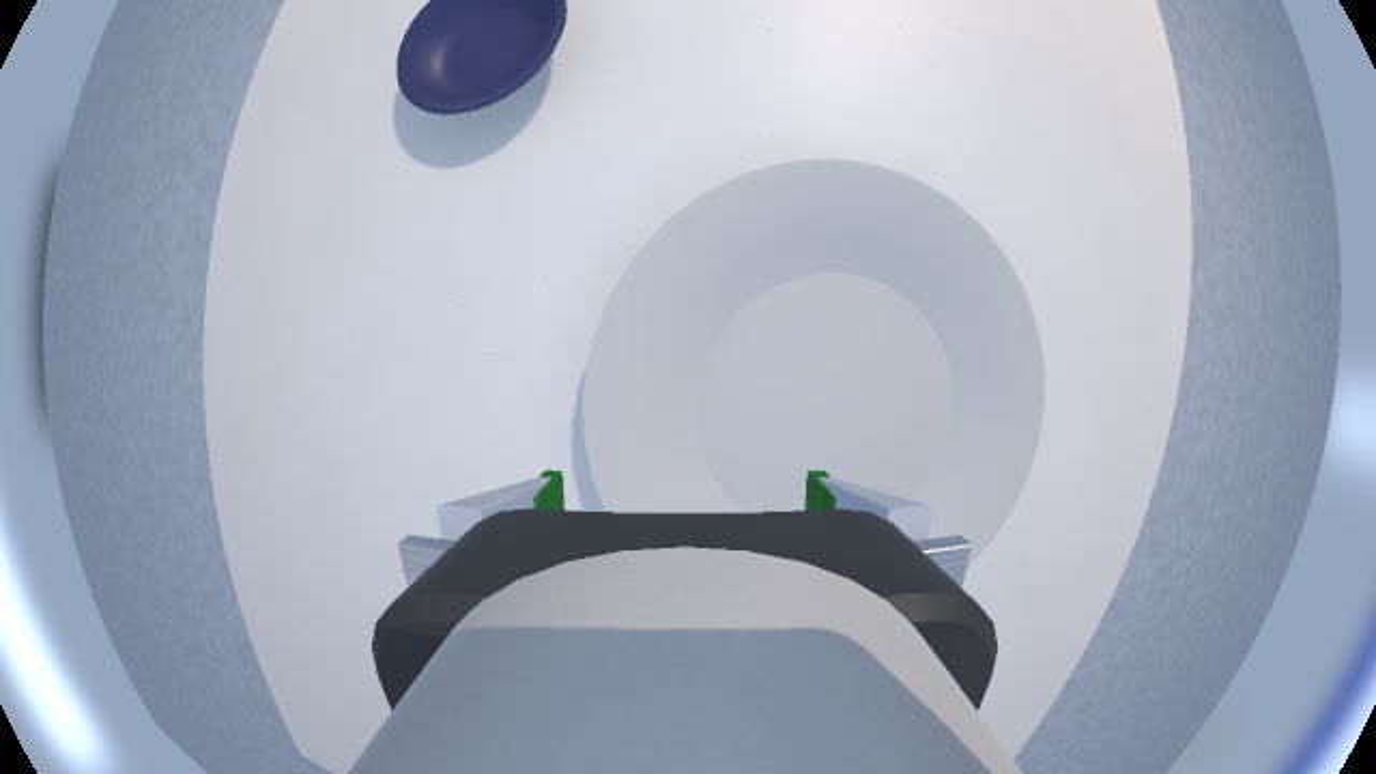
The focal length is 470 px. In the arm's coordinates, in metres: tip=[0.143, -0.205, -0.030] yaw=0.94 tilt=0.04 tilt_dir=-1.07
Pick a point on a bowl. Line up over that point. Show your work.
Bowl: pixel (476, 50)
Going straight down, the gripper lands at: (686, 452)
Error right in the image: about -0.110 m
Error up in the image: about 0.205 m
Image right, in the arm's axes = (cos(yaw), sin(yaw)) = (cos(0.94), sin(0.94)) = (0.590, 0.808)
Image up, in the arm's axes = (-sin(yaw), cos(yaw)) = (-0.808, 0.590)
Move = error right * image right + error up * image up = -0.110 * (0.590, 0.808) + 0.205 * (-0.808, 0.590) = (-0.231, 0.032) m
Goal = tip + move = (0.143, -0.205) + (-0.231, 0.032) = (-0.088, -0.173) m
Length of the move = sqrt((-0.231)^2 + 0.032^2) = 0.233 m
Lined up already (within 0.02 m)? 0.233 >= 0.02, so no
